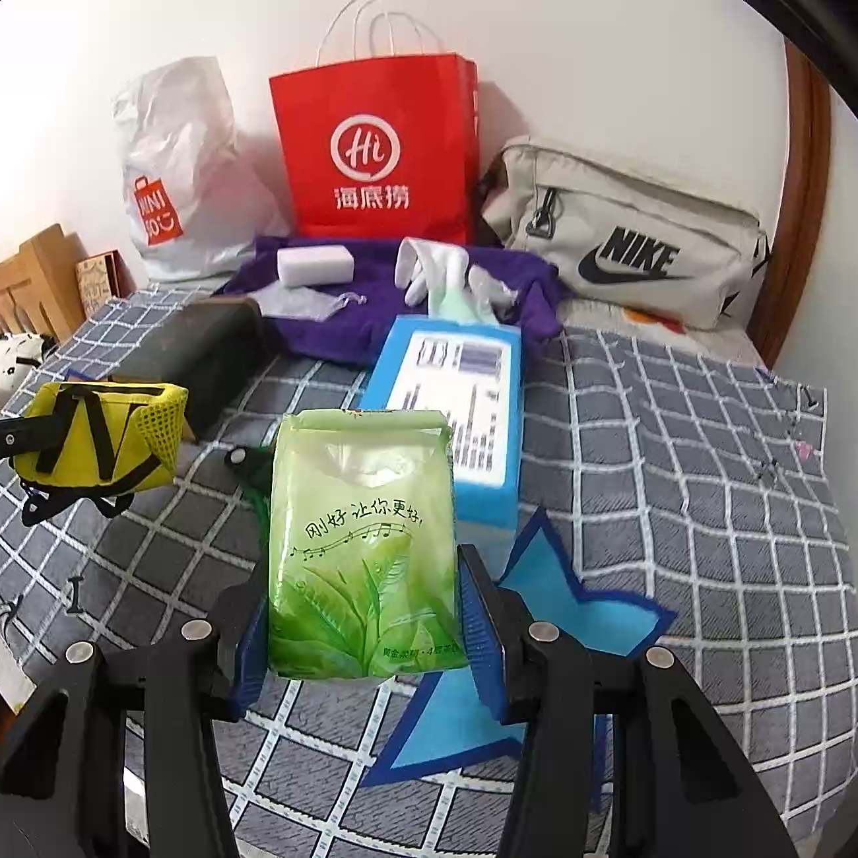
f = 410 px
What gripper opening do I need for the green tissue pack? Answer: 4.7 cm
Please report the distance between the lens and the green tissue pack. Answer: 9.7 cm
